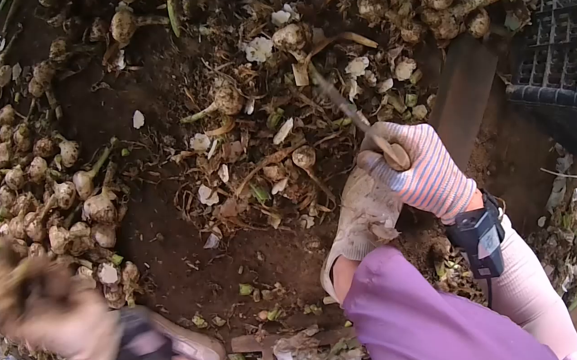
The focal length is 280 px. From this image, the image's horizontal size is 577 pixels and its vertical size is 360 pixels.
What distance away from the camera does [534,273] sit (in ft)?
0.628

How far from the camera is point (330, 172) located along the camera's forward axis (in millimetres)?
412

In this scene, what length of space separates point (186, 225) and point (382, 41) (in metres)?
0.421

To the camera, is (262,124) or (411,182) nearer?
(411,182)

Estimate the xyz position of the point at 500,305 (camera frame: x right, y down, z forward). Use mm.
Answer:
(224, 132, 209)

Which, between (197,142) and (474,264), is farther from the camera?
(197,142)

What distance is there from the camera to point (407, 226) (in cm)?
43.9

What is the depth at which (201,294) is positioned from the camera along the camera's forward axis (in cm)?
47.2

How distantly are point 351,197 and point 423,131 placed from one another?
0.171 metres

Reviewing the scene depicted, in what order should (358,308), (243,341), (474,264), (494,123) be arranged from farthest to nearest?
1. (243,341)
2. (494,123)
3. (358,308)
4. (474,264)

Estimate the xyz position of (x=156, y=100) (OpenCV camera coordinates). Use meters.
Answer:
(-0.211, -0.127, 0.394)

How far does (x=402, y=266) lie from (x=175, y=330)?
0.468 m

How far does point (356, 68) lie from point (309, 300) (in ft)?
1.317

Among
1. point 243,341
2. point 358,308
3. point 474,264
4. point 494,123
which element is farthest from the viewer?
point 243,341

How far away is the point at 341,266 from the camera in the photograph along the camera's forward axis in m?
0.370

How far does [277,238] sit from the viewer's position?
445mm

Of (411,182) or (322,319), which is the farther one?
(322,319)

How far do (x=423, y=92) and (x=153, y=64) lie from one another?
0.413m

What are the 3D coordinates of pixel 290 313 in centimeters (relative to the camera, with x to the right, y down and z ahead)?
(0.0, 25.3, 48.6)

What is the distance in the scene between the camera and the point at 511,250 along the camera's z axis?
0.204 m

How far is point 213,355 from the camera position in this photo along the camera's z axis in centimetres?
46.0

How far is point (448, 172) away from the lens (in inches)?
8.81

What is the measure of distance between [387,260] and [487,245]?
10.6 cm
